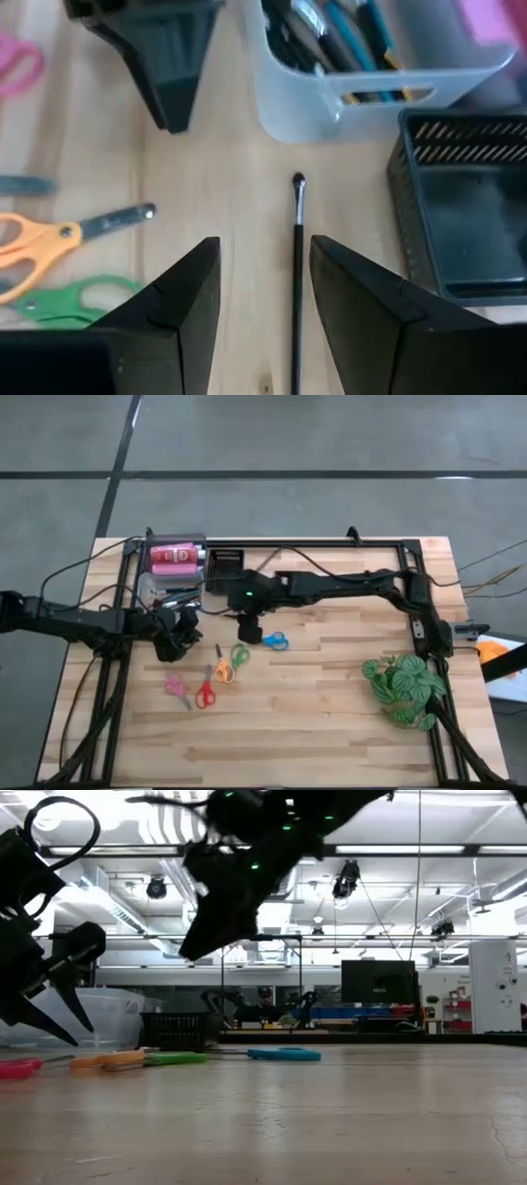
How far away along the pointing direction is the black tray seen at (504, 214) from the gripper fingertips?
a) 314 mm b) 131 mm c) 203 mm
b
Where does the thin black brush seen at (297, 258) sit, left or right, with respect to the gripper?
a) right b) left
a
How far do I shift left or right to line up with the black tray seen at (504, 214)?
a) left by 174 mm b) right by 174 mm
b
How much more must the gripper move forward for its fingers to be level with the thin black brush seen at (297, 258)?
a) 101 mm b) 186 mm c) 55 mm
a
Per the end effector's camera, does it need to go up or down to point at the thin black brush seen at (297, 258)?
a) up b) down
b
